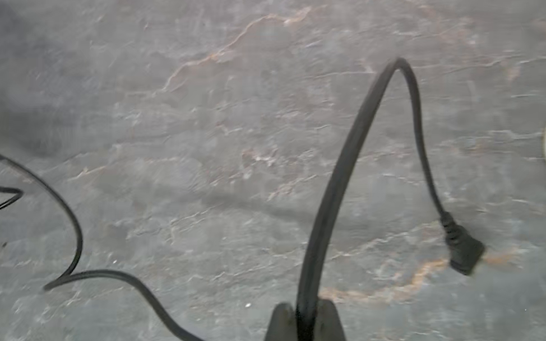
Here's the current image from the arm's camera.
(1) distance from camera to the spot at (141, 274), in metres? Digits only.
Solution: 0.375
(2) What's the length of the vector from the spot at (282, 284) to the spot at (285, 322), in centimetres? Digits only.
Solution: 25.4
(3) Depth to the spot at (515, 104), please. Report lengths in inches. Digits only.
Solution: 12.9
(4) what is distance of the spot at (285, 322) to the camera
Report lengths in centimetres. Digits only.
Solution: 9.0
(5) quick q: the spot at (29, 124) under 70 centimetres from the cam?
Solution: yes
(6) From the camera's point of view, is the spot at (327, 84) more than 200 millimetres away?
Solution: yes
